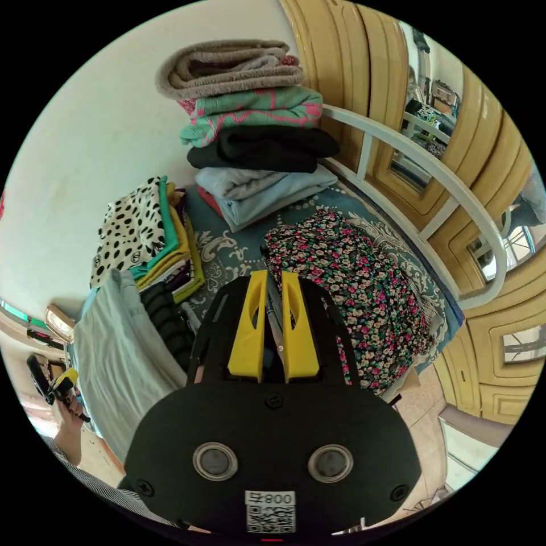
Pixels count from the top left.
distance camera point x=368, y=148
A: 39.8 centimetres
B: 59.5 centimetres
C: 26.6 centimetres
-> C: 26.6 centimetres
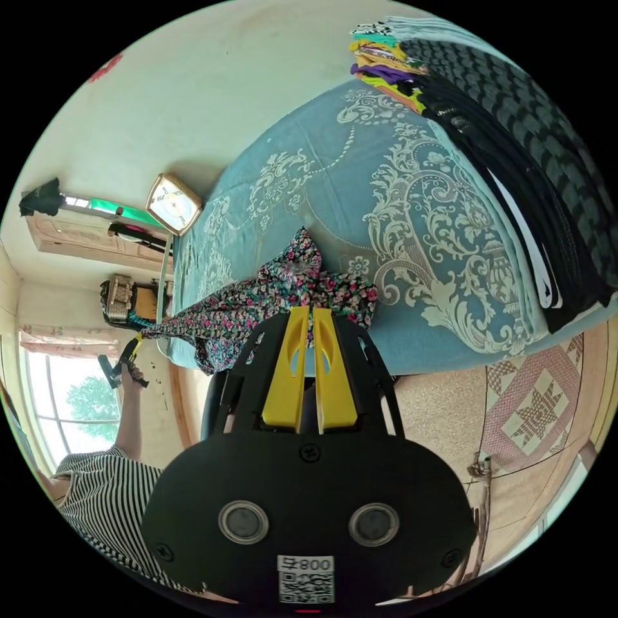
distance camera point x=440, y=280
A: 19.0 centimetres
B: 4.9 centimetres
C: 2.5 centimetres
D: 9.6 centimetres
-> A: 19.0 centimetres
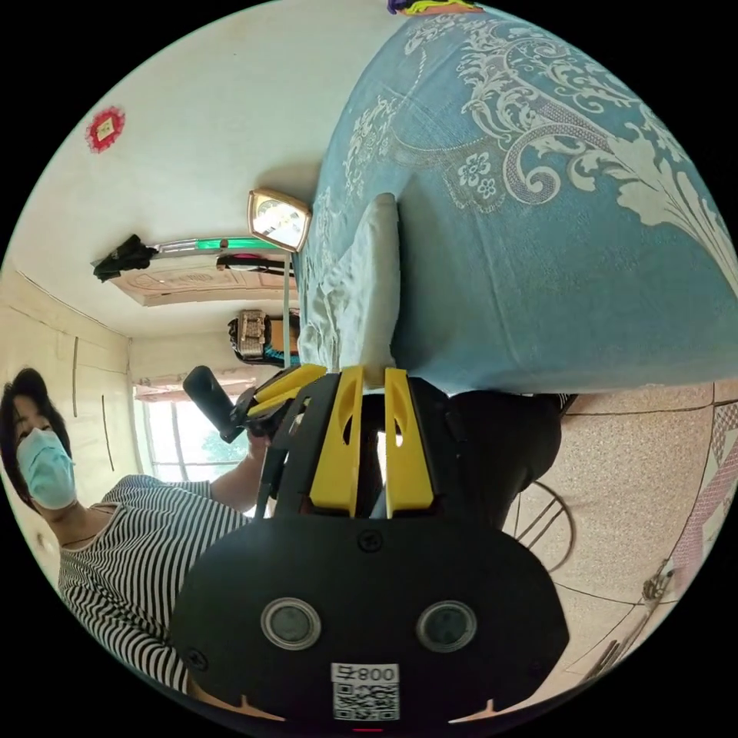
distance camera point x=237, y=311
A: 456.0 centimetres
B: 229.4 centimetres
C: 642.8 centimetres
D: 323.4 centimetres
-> B: 229.4 centimetres
